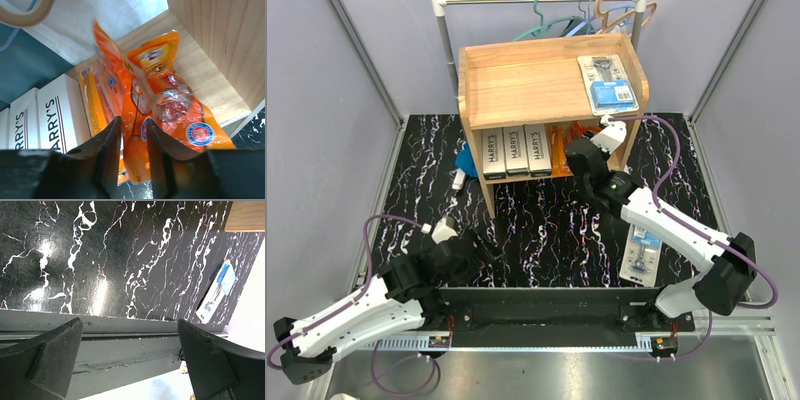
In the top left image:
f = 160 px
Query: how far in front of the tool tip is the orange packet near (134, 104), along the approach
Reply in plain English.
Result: The orange packet near (134, 104) lies ahead of the gripper tips, along the gripper axis, by 11mm.
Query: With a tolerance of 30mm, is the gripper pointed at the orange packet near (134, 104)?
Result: yes
